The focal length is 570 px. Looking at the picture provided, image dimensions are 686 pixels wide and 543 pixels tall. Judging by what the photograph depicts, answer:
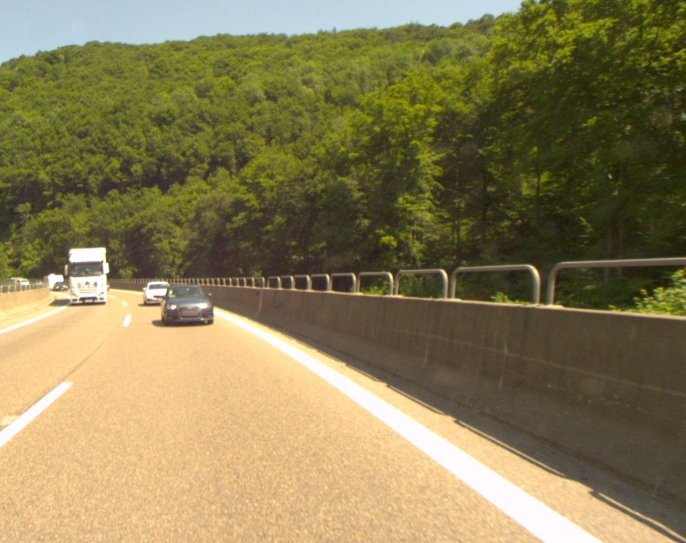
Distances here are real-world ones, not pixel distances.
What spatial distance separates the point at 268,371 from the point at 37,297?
31363 millimetres

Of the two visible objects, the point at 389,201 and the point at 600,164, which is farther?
the point at 389,201

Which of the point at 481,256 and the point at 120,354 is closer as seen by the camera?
the point at 120,354

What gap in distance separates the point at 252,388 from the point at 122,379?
8.22 feet

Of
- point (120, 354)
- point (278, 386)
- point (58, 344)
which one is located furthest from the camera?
point (58, 344)

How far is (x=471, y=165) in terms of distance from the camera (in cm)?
8187

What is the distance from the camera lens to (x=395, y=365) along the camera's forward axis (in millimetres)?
8939

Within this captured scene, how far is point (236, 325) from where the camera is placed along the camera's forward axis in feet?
61.7

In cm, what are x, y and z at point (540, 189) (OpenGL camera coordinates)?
(2423, 1068, -8525)

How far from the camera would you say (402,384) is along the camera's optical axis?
825 cm

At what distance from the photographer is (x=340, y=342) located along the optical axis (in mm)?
11698

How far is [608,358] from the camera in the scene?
503 centimetres

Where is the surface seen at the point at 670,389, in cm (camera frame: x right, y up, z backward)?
(204, -79, -444)

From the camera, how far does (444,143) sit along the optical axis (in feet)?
277

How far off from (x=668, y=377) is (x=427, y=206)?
68671mm

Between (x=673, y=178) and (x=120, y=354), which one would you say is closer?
(x=120, y=354)

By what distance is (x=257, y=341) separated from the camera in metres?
14.3

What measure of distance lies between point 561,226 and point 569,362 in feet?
259

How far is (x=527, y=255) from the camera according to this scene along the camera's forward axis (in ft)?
242

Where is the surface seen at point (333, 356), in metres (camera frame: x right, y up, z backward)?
(-0.31, -1.68, -11.55)

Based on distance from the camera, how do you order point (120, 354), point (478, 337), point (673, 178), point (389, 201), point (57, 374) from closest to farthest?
point (478, 337) → point (57, 374) → point (120, 354) → point (673, 178) → point (389, 201)

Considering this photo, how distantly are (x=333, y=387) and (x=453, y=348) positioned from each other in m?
1.97

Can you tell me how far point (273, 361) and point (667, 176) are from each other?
3344 centimetres
